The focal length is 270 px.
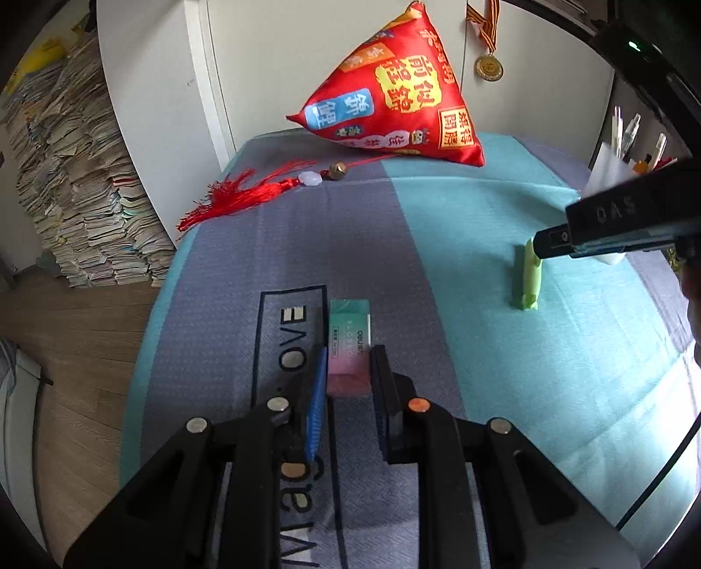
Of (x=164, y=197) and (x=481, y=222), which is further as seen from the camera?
(x=164, y=197)

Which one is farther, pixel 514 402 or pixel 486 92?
pixel 486 92

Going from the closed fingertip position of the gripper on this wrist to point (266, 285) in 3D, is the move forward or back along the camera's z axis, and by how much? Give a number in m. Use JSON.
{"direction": "forward", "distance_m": 0.028}

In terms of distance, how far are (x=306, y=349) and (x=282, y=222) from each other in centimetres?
10.7

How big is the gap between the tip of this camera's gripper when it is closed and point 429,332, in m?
0.043

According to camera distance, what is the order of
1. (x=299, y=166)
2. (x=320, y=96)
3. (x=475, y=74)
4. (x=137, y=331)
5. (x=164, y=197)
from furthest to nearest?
(x=137, y=331)
(x=164, y=197)
(x=475, y=74)
(x=299, y=166)
(x=320, y=96)

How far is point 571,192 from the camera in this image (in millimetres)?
238

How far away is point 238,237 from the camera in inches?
7.37

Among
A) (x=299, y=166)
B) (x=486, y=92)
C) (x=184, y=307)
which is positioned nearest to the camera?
(x=184, y=307)

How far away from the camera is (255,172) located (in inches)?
9.98

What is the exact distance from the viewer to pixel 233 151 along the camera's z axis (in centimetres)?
53.2

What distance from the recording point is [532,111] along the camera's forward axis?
0.462m

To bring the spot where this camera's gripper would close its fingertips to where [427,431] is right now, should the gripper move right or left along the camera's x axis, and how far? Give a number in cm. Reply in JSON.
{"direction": "right", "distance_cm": 2.1}

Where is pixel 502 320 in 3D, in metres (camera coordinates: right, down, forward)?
(0.089, 0.020, 0.140)

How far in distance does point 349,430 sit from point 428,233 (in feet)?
0.461

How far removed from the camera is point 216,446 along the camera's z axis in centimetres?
6.1

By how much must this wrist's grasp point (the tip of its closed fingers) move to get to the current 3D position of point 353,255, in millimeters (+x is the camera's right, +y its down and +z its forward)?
(1, -54, 43)

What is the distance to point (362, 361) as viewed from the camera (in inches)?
4.58

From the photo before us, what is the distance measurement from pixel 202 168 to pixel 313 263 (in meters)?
0.506

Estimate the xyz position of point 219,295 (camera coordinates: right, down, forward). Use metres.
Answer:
(-0.083, 0.006, 0.153)

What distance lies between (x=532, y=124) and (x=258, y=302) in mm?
765

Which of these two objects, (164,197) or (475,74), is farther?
(164,197)

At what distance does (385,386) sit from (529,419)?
8.6 cm

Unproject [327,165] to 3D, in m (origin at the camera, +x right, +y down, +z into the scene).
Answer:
(-0.024, -0.122, 0.253)

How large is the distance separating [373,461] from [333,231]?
0.148 metres

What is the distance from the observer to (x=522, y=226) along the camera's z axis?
0.194 metres

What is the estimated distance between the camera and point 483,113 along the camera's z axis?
1.601 feet
